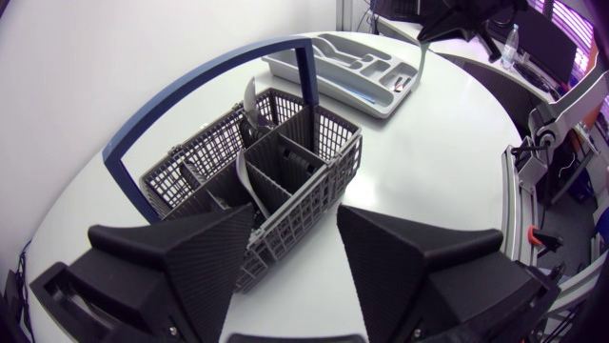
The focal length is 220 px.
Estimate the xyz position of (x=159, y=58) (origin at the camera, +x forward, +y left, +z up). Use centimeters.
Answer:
(50.2, 40.5, 28.9)

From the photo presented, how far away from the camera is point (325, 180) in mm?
208

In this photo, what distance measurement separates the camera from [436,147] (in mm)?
354

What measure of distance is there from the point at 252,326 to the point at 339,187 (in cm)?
20.1

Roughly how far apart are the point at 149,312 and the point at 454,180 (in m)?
0.411

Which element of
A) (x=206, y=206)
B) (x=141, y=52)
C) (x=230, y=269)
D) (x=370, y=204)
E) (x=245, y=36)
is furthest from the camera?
(x=245, y=36)

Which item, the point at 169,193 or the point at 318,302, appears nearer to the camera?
the point at 318,302

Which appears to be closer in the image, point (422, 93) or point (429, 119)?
point (429, 119)

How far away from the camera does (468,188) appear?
11.28 inches

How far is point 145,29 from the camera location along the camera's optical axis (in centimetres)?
41.5

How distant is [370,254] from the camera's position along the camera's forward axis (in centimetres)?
7.1

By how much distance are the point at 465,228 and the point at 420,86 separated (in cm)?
40.8

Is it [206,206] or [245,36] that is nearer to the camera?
[206,206]

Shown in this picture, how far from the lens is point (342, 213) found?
10.2cm

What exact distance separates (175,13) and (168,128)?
1.187ft

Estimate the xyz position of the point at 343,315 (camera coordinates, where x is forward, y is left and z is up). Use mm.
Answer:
(195, -55, -186)

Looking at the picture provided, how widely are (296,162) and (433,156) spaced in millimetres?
273

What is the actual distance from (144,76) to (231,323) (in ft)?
2.091

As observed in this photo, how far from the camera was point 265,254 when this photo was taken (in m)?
0.198

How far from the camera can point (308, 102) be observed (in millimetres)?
256

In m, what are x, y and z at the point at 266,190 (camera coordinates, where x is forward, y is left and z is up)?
(0.217, 0.029, -0.035)

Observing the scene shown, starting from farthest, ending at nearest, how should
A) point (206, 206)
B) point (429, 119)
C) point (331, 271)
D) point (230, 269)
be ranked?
point (429, 119), point (331, 271), point (206, 206), point (230, 269)

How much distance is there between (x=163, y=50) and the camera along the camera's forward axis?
50.0 centimetres
